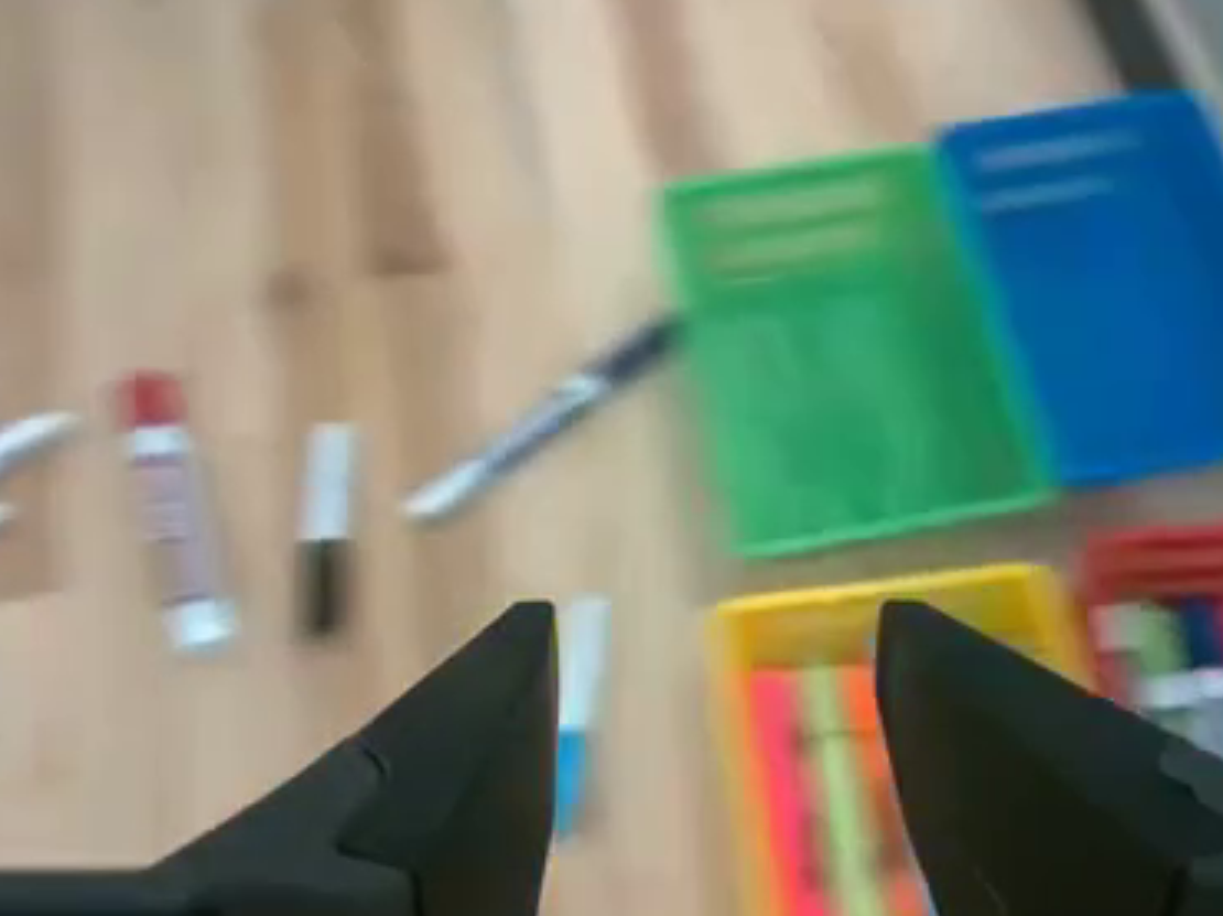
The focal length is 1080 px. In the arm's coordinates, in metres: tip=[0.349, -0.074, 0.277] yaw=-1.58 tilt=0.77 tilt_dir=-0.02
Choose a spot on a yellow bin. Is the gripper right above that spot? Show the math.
Yellow bin: at (785, 629)
Going straight down, the gripper lands at: (637, 835)
Offset right in the picture ~ 0.049 m
Offset up in the picture ~ 0.063 m
Picture right, in the arm's axes = (cos(yaw), sin(yaw)) = (cos(-1.58), sin(-1.58)) = (-0.009, -1.000)
Picture up, in the arm's axes = (-sin(yaw), cos(yaw)) = (1.000, -0.009)
Move = offset right * picture right + offset up * picture up = 0.049 * (-0.009, -1.000) + 0.063 * (1.000, -0.009) = (0.063, -0.050) m
New position = tip + move = (0.349, -0.074) + (0.063, -0.050) = (0.412, -0.124) m
Length of the move = sqrt(0.063**2 + (-0.050)**2) = 0.080 m
Lined up (within 0.02 m)? 0.080 >= 0.02, so no
